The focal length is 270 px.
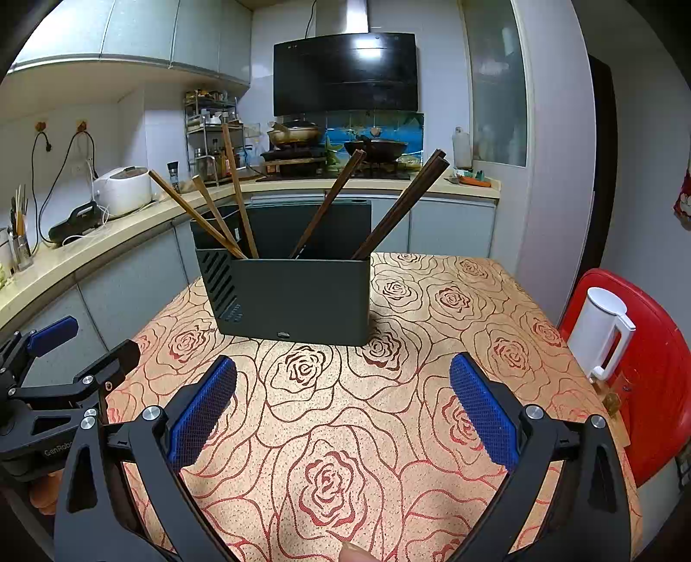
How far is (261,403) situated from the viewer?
0.242 metres

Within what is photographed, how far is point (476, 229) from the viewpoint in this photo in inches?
40.58

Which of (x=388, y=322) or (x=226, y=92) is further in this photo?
(x=226, y=92)

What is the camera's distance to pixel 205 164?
3.996ft

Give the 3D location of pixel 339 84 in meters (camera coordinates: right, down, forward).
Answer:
(-0.021, -1.119, 1.189)

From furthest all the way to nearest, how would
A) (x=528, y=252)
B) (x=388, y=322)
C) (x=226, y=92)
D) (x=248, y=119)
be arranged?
(x=248, y=119) > (x=226, y=92) > (x=528, y=252) > (x=388, y=322)

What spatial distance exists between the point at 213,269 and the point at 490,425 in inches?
12.23

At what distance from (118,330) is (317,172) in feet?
3.644

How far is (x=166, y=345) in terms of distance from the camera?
314 millimetres

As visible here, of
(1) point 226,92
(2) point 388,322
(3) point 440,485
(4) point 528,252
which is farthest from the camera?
(1) point 226,92

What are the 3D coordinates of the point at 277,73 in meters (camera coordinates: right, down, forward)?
(-0.388, -1.254, 1.186)

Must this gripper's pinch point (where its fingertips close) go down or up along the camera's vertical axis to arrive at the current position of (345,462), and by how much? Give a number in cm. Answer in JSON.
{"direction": "down", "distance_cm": 11.2}

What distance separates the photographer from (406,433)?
0.209 meters

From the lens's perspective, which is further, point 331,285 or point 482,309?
point 482,309

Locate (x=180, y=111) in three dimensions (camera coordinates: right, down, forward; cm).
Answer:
(-89.1, -94.6, 102.8)

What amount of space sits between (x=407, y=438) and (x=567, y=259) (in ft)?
3.184

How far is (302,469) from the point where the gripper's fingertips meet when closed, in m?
0.132

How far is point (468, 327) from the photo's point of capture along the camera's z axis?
1.122 feet

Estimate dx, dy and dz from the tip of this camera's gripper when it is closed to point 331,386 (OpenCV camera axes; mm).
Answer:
(-13, 70, 136)

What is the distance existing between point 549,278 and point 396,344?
2.815 ft

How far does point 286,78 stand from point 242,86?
0.334 metres

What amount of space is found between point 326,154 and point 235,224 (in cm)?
142.0

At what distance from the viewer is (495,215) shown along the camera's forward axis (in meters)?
0.983

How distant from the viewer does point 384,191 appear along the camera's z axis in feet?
3.433

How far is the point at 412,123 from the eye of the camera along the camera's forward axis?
133.0 cm

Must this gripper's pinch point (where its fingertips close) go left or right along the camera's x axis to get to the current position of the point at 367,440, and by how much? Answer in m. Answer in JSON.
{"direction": "right", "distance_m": 0.020}

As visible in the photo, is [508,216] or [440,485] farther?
[508,216]
